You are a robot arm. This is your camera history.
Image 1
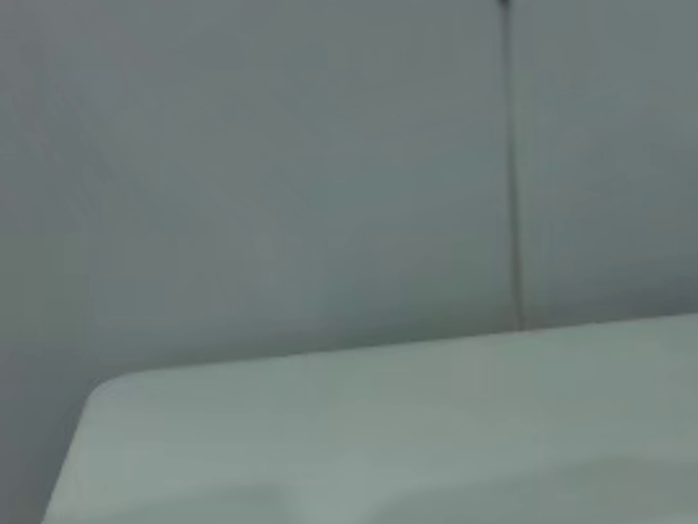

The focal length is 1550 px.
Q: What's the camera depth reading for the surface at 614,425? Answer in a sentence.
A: The camera is separated from the surface at 614,425 by 64.4 centimetres.
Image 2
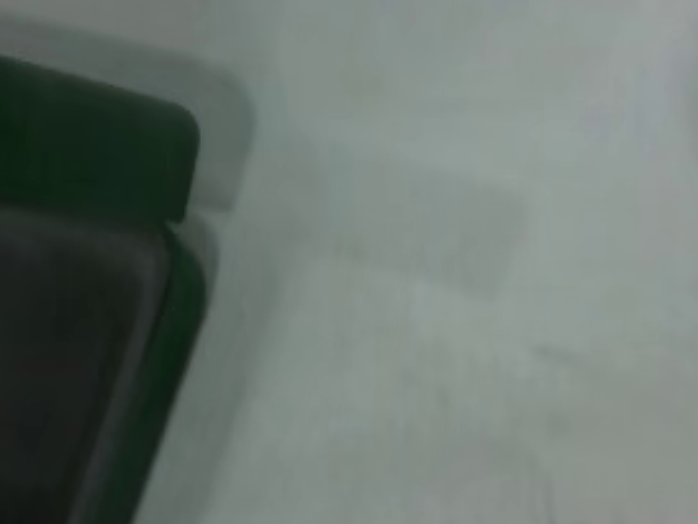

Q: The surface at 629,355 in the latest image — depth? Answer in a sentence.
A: The surface at 629,355 in the latest image is at a depth of 23.6 centimetres.
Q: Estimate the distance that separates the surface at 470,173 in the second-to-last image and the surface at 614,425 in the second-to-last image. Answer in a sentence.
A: Measured point to point, the surface at 470,173 in the second-to-last image and the surface at 614,425 in the second-to-last image are 17.8 centimetres apart.
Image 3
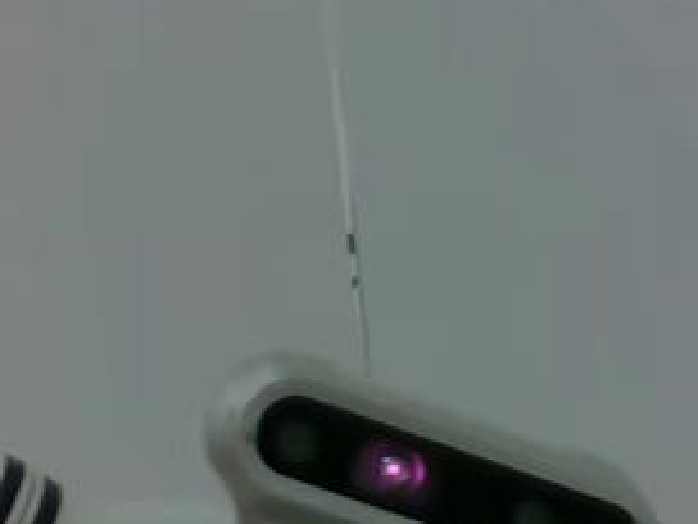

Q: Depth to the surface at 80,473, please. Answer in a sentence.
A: From the look of it, the surface at 80,473 is 71.9 centimetres from the camera.
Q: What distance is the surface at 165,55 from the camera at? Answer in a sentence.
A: Along the camera's viewing axis, the surface at 165,55 is 70.8 centimetres out.
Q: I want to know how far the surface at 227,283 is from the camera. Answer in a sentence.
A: Looking through the camera, the surface at 227,283 is about 71.8 centimetres away.
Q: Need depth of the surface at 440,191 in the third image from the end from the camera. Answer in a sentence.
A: The z-distance from the camera to the surface at 440,191 in the third image from the end is 77.5 centimetres.
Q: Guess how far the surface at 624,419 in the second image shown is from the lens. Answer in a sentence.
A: The camera sees the surface at 624,419 in the second image shown at a depth of 23.4 centimetres.
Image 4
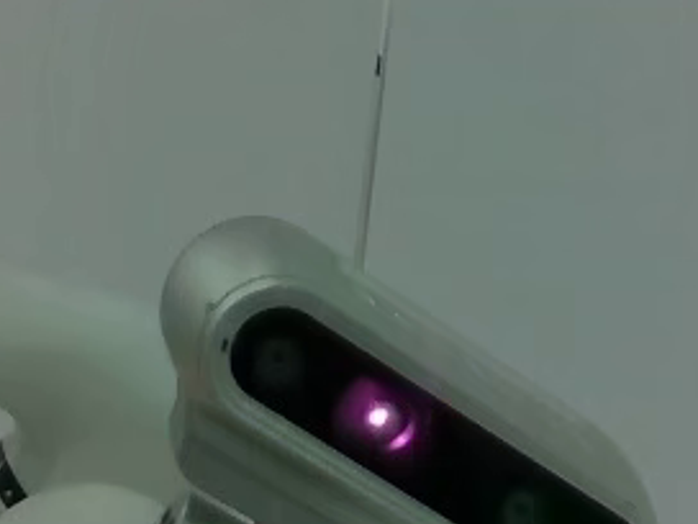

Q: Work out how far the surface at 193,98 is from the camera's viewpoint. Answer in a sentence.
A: In this image, the depth of the surface at 193,98 is roughly 66.2 centimetres.
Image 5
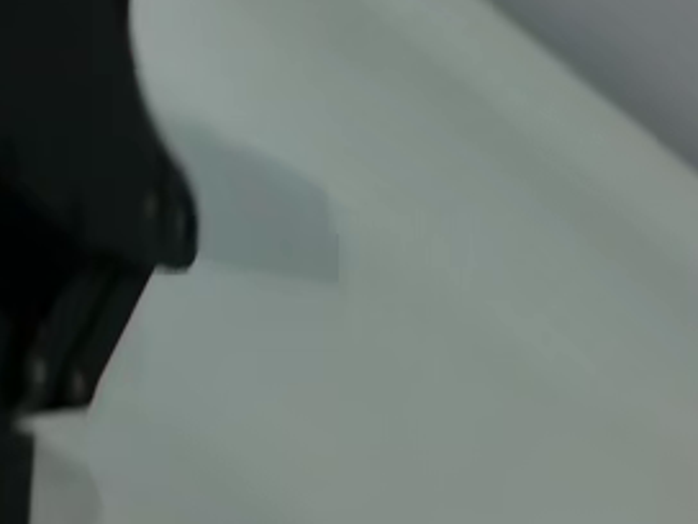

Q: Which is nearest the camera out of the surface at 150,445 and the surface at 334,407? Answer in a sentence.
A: Comparing the surface at 150,445 with the surface at 334,407, the nearer to the camera is the surface at 150,445.
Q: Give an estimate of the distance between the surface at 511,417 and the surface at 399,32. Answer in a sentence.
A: The distance from the surface at 511,417 to the surface at 399,32 is 18.3 centimetres.
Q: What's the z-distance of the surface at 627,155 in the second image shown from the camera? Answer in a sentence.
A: The image puts the surface at 627,155 in the second image shown at a depth of 24.4 centimetres.
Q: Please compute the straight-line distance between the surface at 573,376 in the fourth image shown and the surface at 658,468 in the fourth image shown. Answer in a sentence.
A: The surface at 658,468 in the fourth image shown lies at a distance from the surface at 573,376 in the fourth image shown of about 6.1 centimetres.
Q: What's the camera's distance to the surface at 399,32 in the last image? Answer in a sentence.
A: In camera coordinates, the surface at 399,32 in the last image has a depth of 59.0 centimetres.
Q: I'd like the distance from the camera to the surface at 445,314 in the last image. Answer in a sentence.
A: Looking through the camera, the surface at 445,314 in the last image is about 47.7 centimetres away.
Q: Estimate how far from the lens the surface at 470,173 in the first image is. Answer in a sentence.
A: From the look of it, the surface at 470,173 in the first image is 77.4 centimetres from the camera.
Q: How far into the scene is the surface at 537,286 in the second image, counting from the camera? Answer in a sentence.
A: The z-distance from the camera to the surface at 537,286 in the second image is 24.3 centimetres.
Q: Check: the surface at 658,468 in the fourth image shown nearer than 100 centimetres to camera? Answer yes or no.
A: Yes.
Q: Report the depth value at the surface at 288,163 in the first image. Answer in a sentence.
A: The z-distance from the camera to the surface at 288,163 in the first image is 76.7 centimetres.
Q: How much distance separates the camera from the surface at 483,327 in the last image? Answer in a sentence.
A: The surface at 483,327 in the last image lies at roughly 49.3 centimetres from the camera.
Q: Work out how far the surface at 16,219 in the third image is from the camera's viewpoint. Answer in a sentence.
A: Looking through the camera, the surface at 16,219 in the third image is about 70.9 centimetres away.
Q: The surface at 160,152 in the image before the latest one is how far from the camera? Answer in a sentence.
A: Along the camera's viewing axis, the surface at 160,152 in the image before the latest one is 66.6 centimetres out.
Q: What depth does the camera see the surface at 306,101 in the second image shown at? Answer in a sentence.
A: The image puts the surface at 306,101 in the second image shown at a depth of 26.2 centimetres.
